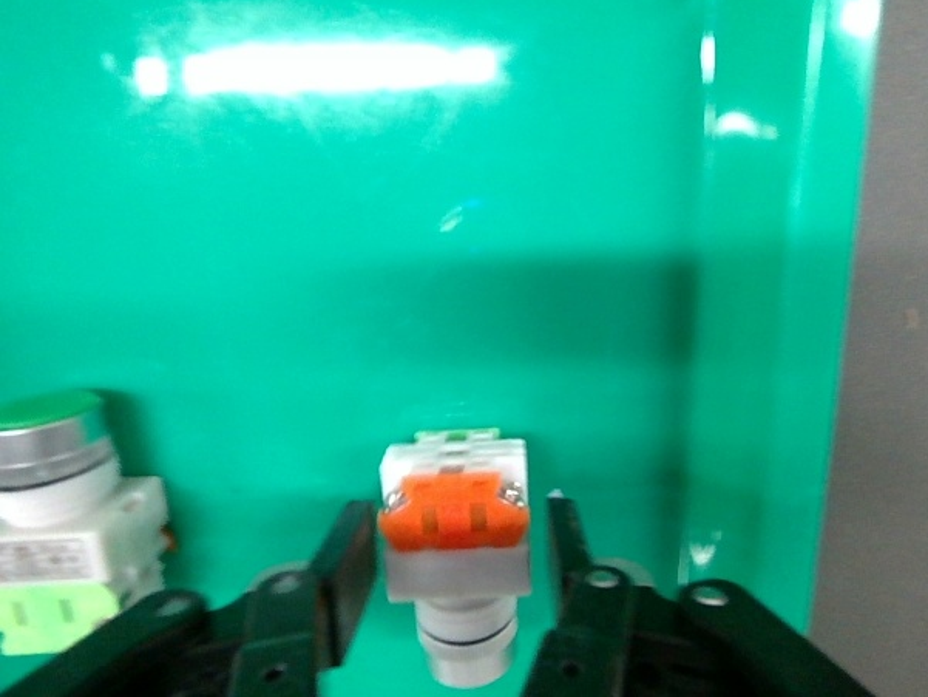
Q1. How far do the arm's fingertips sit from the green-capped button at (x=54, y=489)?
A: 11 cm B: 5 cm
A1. A

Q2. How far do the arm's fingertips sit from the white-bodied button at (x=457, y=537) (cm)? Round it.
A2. 2 cm

